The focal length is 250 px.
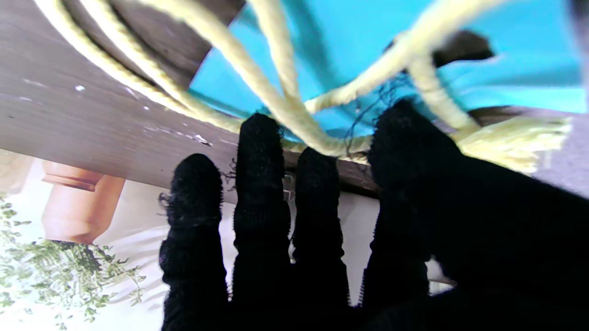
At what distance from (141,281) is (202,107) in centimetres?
45.8

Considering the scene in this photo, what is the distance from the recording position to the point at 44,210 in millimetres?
393

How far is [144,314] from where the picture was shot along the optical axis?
427 millimetres

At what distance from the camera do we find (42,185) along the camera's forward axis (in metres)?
0.40

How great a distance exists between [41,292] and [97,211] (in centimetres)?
13.5

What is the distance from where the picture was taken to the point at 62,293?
38.1 cm

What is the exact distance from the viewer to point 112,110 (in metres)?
0.15

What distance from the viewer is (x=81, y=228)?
1.355 ft

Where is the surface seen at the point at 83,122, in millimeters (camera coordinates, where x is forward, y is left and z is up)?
(174, 146, 33)

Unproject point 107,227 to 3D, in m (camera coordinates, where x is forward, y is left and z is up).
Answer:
(0.432, 0.319, -0.101)

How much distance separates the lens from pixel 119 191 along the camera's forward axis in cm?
45.0

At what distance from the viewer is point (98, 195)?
43.2 centimetres

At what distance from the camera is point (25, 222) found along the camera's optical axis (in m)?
0.38

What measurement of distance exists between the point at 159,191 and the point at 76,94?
38.9cm

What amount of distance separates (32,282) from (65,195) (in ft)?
0.44

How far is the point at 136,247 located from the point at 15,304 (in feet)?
0.54

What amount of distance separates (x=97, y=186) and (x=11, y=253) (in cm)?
14.1

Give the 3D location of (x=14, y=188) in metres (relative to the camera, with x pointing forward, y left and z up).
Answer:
(0.378, 0.428, -0.028)
